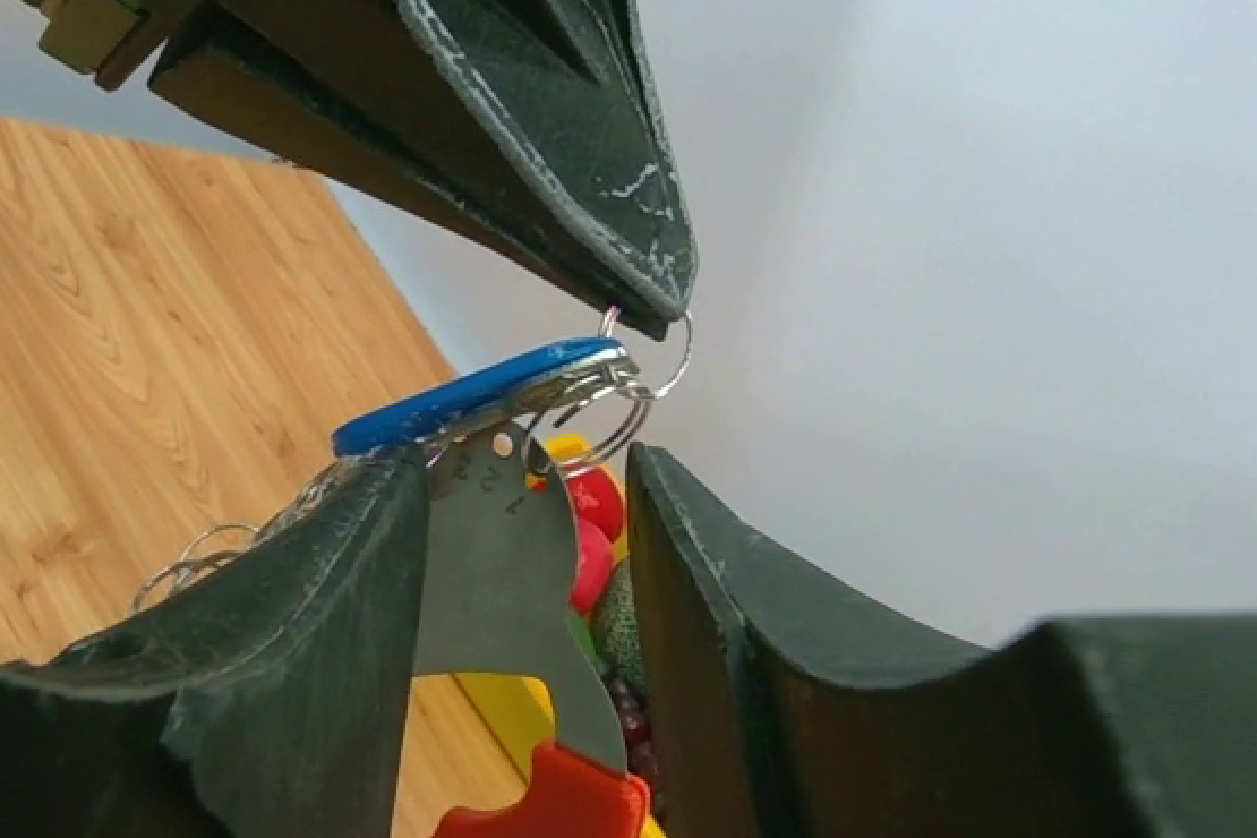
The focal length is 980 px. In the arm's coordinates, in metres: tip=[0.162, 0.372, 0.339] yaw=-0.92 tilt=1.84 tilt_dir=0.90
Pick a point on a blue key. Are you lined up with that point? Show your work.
Blue key: at (481, 408)
Spot straight below the gripper: (497, 467)
Error right in the image ≈ -0.008 m
Error up in the image ≈ 0.001 m
Image right, in the arm's axes = (cos(yaw), sin(yaw)) = (cos(-0.92), sin(-0.92)) = (0.606, -0.796)
Image up, in the arm's axes = (-sin(yaw), cos(yaw)) = (0.796, 0.606)
Move = error right × image right + error up × image up = -0.008 × (0.606, -0.796) + 0.001 × (0.796, 0.606) = (-0.004, 0.007) m
New position = tip + move = (0.162, 0.372) + (-0.004, 0.007) = (0.158, 0.379) m
Distance to move = √((-0.004)² + 0.007²) = 0.008 m
Lined up (within 0.02 m)? 0.008 < 0.02, so yes
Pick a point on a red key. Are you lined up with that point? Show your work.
Red key: at (492, 585)
Spot straight below the gripper: (497, 467)
Error right in the image ≈ 0.012 m
Error up in the image ≈ -0.004 m
Image right, in the arm's axes = (cos(yaw), sin(yaw)) = (cos(-0.92), sin(-0.92)) = (0.606, -0.796)
Image up, in the arm's axes = (-sin(yaw), cos(yaw)) = (0.796, 0.606)
Move = error right × image right + error up × image up = 0.012 × (0.606, -0.796) + (-0.004) × (0.796, 0.606) = (0.004, -0.012) m
New position = tip + move = (0.162, 0.372) + (0.004, -0.012) = (0.166, 0.360) m
Distance to move = √(0.004² + (-0.012)²) = 0.013 m
Lined up (within 0.02 m)? 0.013 < 0.02, so yes
